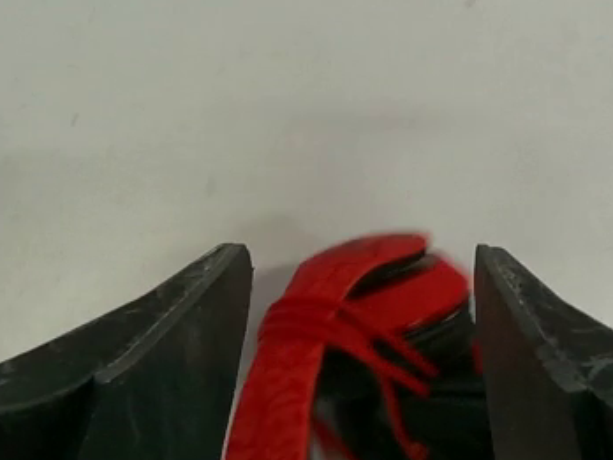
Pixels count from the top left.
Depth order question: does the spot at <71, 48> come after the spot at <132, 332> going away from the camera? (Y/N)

Y

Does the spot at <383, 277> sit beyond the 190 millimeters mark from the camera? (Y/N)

Y

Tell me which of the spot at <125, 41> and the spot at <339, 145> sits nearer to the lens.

The nearer one is the spot at <125, 41>.

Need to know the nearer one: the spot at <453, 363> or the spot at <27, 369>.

The spot at <27, 369> is nearer.

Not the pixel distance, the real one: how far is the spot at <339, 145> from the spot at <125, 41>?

The distance is about 122 millimeters.

